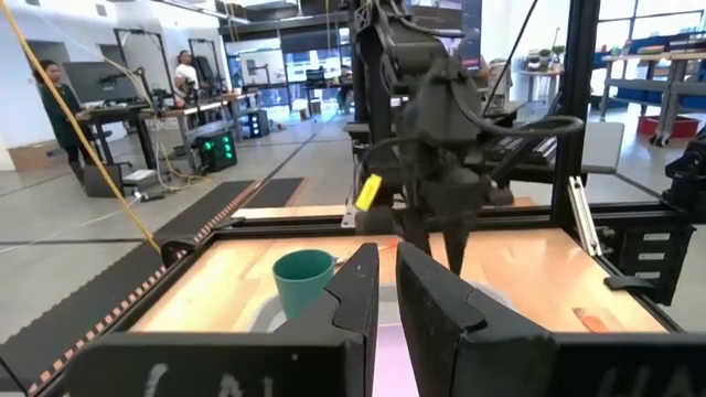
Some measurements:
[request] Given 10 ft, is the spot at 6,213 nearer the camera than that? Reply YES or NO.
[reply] NO.
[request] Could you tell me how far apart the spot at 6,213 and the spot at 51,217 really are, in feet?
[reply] 2.5 ft.
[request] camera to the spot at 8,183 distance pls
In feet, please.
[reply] 15.9 ft.
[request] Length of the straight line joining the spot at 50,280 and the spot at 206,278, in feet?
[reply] 8.7 ft.
